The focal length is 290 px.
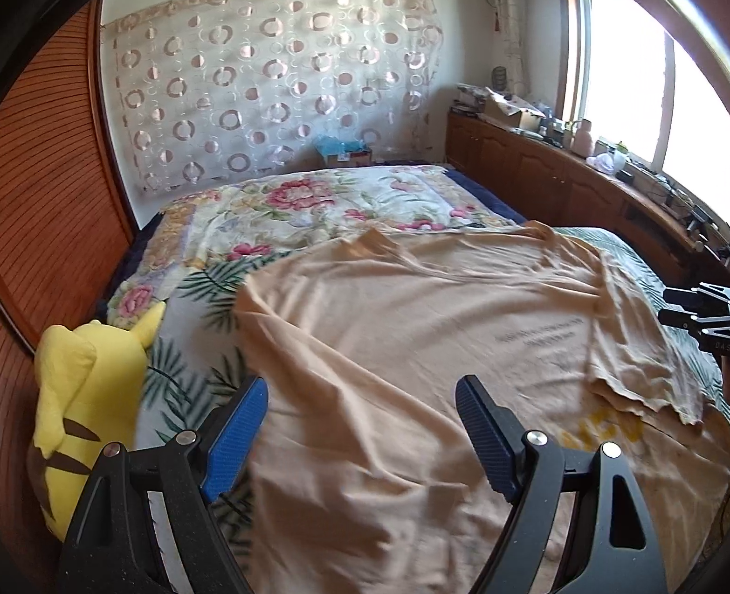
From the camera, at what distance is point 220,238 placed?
2.715 ft

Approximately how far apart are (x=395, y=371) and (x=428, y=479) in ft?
0.259

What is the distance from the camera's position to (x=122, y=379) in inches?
11.83

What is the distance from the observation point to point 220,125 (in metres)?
1.427

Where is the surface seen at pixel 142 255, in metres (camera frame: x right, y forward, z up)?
(-0.696, 0.702, 0.138)

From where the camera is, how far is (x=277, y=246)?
0.774m

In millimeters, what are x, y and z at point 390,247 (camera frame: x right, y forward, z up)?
(25, 282, 49)

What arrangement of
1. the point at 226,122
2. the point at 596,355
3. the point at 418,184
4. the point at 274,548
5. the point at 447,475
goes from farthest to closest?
the point at 226,122
the point at 418,184
the point at 596,355
the point at 447,475
the point at 274,548

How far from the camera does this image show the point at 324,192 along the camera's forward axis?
107.8cm

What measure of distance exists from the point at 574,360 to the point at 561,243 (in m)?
0.184

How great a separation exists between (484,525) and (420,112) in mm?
2220

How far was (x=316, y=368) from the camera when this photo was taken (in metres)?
0.167

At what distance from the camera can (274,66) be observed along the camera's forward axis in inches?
50.90

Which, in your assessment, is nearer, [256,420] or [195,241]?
[256,420]

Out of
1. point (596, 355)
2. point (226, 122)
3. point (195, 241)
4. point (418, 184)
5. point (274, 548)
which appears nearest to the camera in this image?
point (274, 548)

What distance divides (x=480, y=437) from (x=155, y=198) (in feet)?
7.255

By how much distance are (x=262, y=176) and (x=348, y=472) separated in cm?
199.1

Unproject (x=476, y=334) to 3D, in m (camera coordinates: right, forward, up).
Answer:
(0.088, 0.214, -0.029)

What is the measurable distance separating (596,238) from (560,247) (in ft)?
0.453

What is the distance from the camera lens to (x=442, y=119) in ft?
6.039

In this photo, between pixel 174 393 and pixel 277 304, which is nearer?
pixel 174 393

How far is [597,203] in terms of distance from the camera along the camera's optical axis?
0.977 meters
